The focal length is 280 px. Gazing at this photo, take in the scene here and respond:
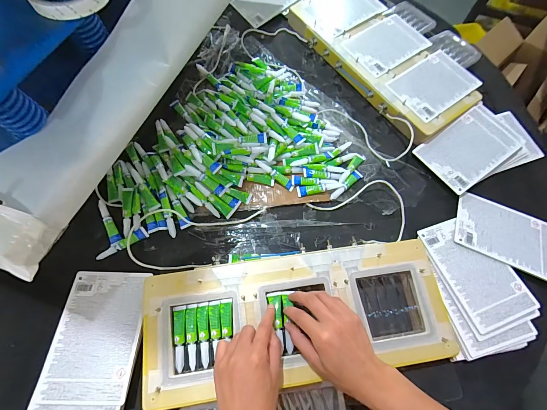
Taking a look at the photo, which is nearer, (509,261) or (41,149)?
(41,149)

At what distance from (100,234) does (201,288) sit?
19.9 cm

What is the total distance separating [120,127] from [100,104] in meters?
0.035

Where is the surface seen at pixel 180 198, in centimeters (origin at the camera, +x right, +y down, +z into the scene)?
(-15.9, -1.2, 47.7)

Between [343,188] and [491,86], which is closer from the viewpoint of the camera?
[343,188]

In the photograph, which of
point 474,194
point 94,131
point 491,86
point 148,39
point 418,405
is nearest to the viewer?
point 418,405

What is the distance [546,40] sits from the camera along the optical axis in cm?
117.2

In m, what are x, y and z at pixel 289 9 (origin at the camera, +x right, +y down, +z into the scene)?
(0.037, -0.454, 0.647)

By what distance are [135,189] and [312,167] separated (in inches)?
12.06

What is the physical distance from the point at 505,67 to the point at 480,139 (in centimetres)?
108.3

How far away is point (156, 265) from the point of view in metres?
0.447

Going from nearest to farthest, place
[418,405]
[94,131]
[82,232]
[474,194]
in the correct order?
[418,405] < [94,131] < [82,232] < [474,194]

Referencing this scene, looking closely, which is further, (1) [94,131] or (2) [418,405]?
(1) [94,131]

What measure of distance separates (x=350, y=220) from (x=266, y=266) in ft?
0.574

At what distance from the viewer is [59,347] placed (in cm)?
38.0

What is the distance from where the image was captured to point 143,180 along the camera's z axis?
1.574 ft

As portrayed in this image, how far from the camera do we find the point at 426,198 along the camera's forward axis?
50.4 centimetres

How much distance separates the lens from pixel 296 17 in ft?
2.080

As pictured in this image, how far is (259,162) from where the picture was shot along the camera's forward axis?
1.590 feet

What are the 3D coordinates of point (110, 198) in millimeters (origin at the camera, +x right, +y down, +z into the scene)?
(-278, -11, 475)

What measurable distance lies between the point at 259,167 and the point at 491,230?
413 mm

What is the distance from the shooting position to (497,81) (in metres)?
0.620

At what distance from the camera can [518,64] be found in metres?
1.221
